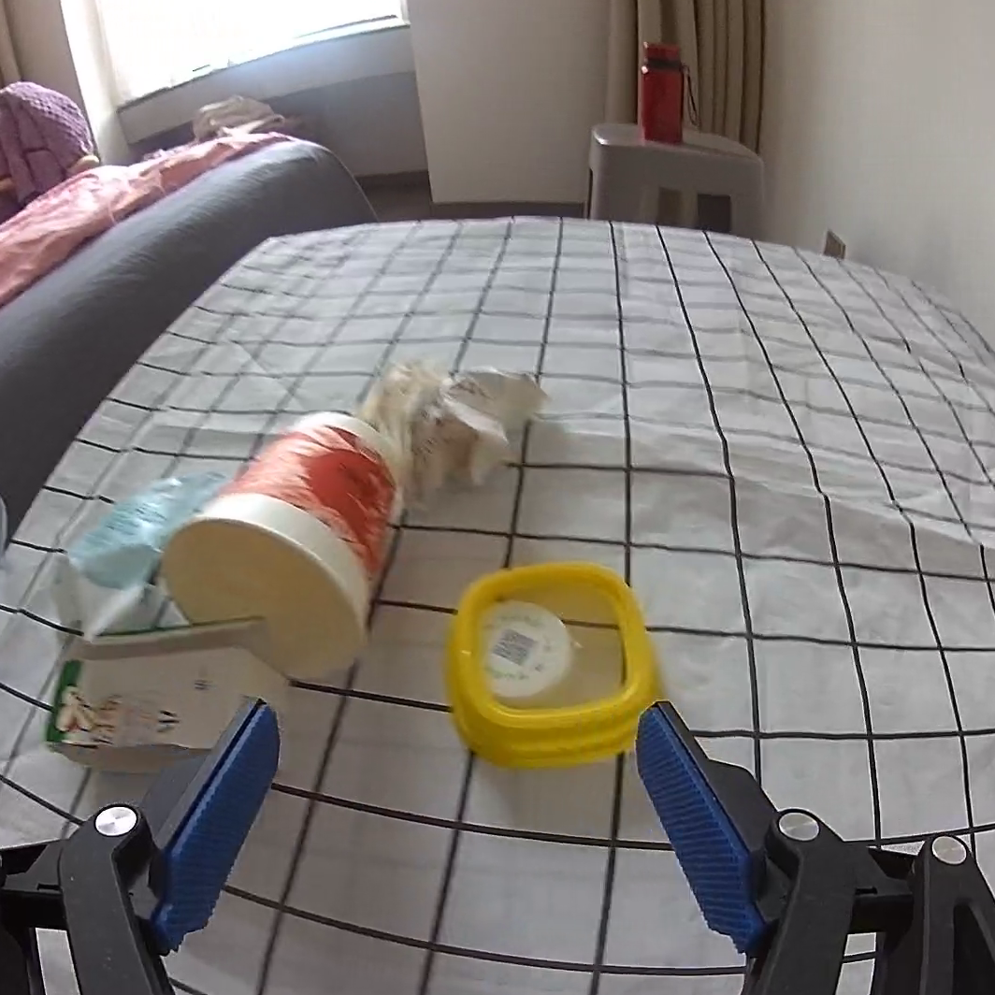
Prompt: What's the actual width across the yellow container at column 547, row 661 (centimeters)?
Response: 6.5 centimeters

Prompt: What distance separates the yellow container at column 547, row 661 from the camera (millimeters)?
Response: 181 millimeters

